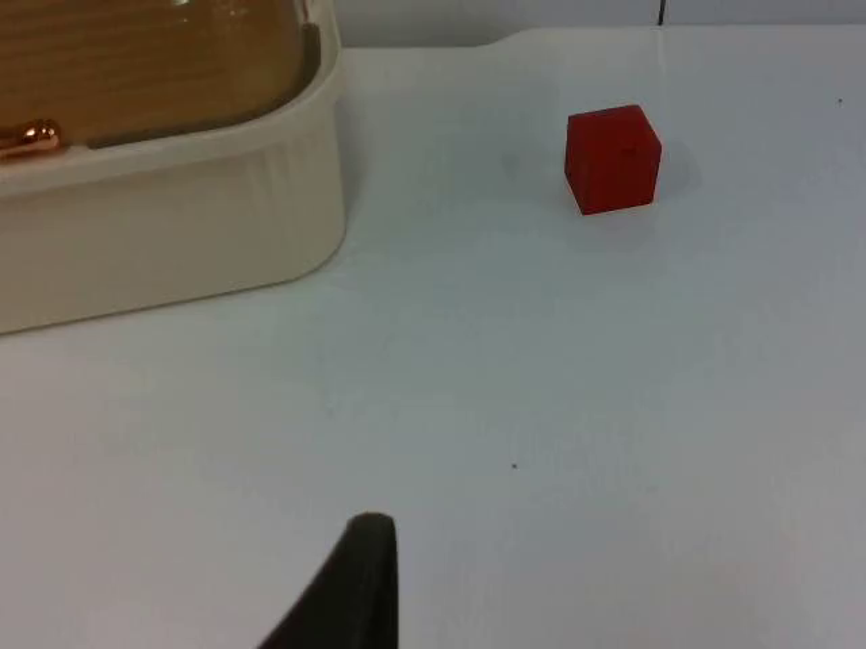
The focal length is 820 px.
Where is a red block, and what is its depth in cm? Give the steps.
Position in the image: (614, 161)
Opposite edges: (604, 110), (621, 208)
Span in the image = √((621 − 604)² + (208 − 110)²) = 99 px
True span ≈ 6.7 cm
Distance from the camera = focal length × true span / span in the image = 820 × 6.7 / 99 = 55.5 cm
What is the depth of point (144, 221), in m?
0.470
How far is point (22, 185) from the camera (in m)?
0.420
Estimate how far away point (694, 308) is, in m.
0.508
